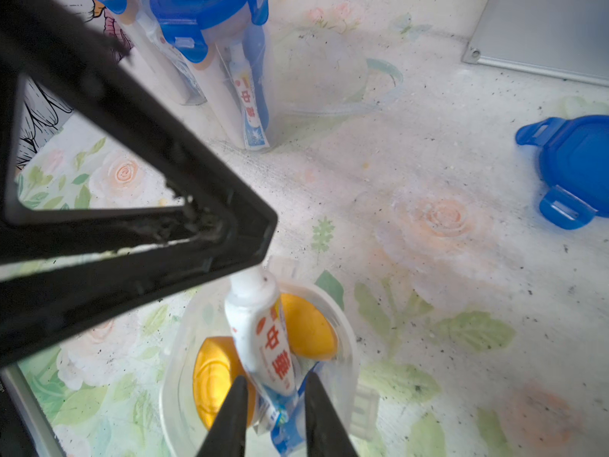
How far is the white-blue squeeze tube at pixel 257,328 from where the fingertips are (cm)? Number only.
2.4
